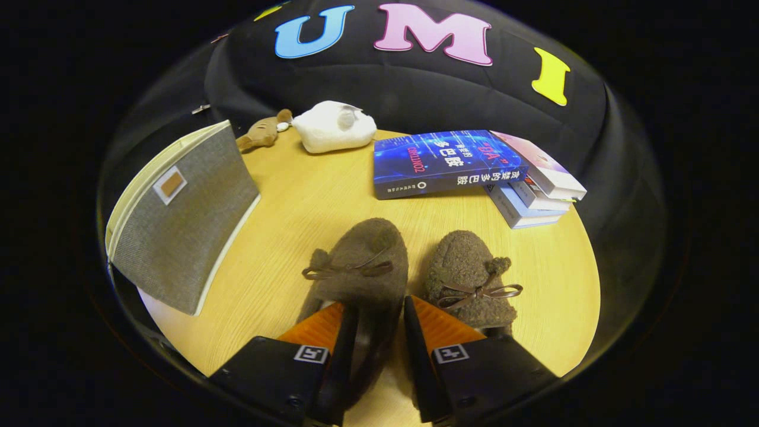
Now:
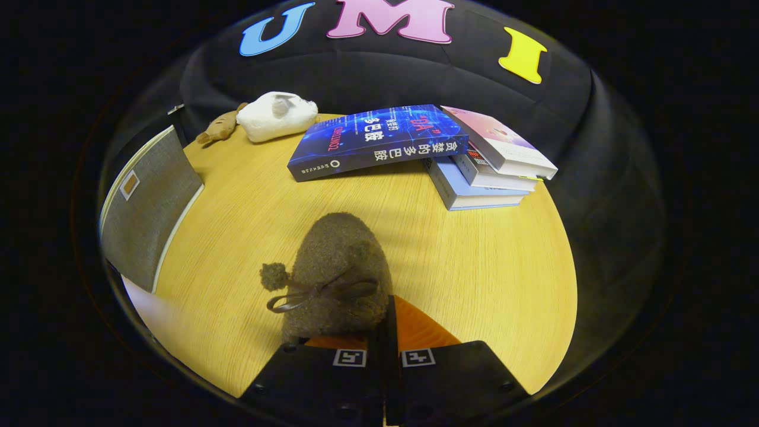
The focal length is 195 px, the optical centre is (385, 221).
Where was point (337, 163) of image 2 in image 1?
[423, 185]
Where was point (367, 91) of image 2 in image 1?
[416, 108]
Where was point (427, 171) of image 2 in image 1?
[488, 193]
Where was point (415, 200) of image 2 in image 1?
[486, 219]
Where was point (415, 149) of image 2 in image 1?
[489, 176]
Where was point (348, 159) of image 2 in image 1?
[435, 182]
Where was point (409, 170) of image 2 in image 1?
[475, 192]
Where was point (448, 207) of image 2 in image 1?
[511, 226]
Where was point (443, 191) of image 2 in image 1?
[506, 212]
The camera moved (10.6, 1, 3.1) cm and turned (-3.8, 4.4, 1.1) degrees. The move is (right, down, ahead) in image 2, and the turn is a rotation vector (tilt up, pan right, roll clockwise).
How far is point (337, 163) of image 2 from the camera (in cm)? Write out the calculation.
In image 1: (423, 185)
Lens distortion: too large to triangulate
Depth by eye ≈ 26.9 cm
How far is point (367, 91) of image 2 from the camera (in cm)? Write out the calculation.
In image 1: (416, 108)
Lens distortion: too large to triangulate
Depth by eye ≈ 47.4 cm
